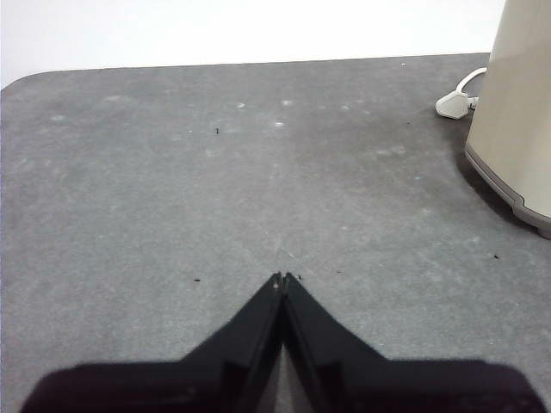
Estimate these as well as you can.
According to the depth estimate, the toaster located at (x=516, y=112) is 29.6 cm from the camera.
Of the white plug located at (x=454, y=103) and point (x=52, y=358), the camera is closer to point (x=52, y=358).
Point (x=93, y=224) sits 32.8 cm from the camera.
